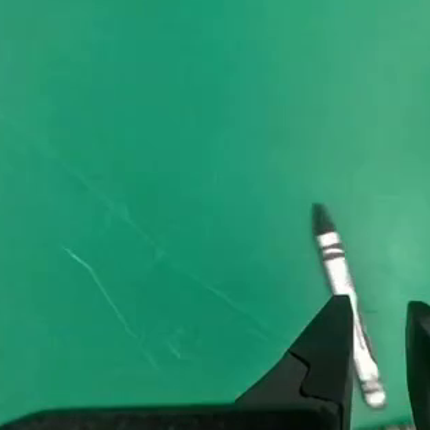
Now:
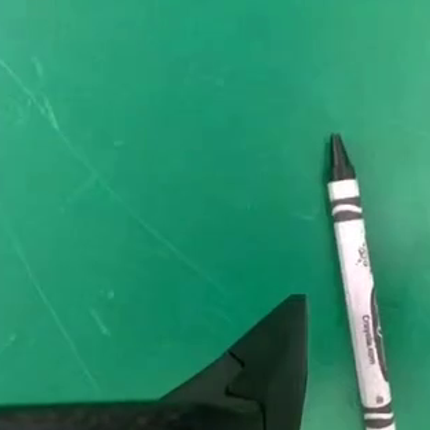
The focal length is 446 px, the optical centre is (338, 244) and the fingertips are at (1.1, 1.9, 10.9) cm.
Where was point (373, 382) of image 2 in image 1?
[365, 363]
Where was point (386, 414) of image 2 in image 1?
[378, 385]
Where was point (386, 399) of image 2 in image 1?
[376, 375]
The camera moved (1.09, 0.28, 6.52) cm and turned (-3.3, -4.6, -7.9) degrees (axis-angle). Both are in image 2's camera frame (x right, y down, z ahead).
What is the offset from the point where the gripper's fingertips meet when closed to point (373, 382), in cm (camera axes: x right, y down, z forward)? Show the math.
Match in image 1: (365, 363)
Lens distortion: small
Without the rotation = (365, 363) rotated by (3.3, 4.6, 7.9) degrees = (386, 342)
Disparity in y = 342 − 382 = -40 px
Pixels from centre = 342 − 244 = 98 px
Depth = (focal length × move down − pixels from centre × move ahead) / disparity = (446 × 0.28 − 98 × 6.52) / (-40) = (124.88 − 638.96) / (-40) = -514.08 / (-40) = 12.9 cm
Right of the camera = (x − centre x) × depth / focal length = (373 − 338) × 12.9 / 446 = 1.0 cm
Down from the camera = (y − centre y) × depth / focal length = (382 − 244) × 12.9 / 446 = 4.0 cm
From the fingertips = (right, down, depth) − fingertips = (1.0, 4.0, 12.9) − (1.1, 1.9, 10.9) = (-0.1, 2.1, 2.0) cm
Between the fingers? no
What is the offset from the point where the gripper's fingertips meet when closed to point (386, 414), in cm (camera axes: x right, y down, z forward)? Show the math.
Match in image 1: (378, 385)
Lens distortion: small
Without the rotation = (378, 385) rotated by (3.3, 4.6, 7.9) degrees = (395, 365)
Disparity in y = 365 − 414 = -49 px
Pixels from centre = 365 − 244 = 121 px
Depth = (focal length × move down − pixels from centre × move ahead) / disparity = (446 × 0.28 − 121 × 6.52) / (-49) = (124.88 − 788.92) / (-49) = -664.04 / (-49) = 13.6 cm
Right of the camera = (x − centre x) × depth / focal length = (386 − 338) × 13.6 / 446 = 1.5 cm
Down from the camera = (y − centre y) × depth / focal length = (414 − 244) × 13.6 / 446 = 5.2 cm
From the fingertips = (right, down, depth) − fingertips = (1.5, 5.2, 13.6) − (1.1, 1.9, 10.9) = (0.4, 3.3, 2.7) cm
Between the fingers? no
